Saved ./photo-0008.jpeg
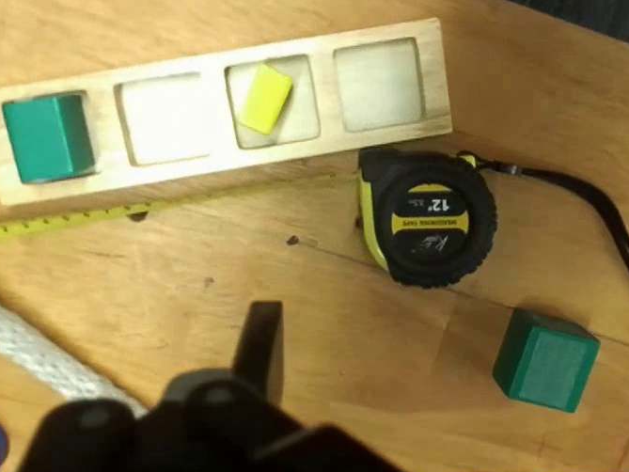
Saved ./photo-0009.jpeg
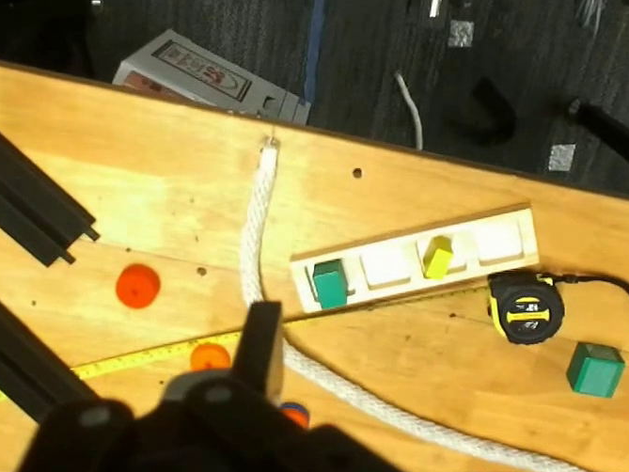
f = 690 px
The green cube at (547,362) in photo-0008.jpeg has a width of 4.3 centimetres.
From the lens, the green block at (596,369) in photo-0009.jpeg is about 62.0 centimetres away.
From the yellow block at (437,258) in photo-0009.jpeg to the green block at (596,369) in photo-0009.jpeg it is 18.0 centimetres.
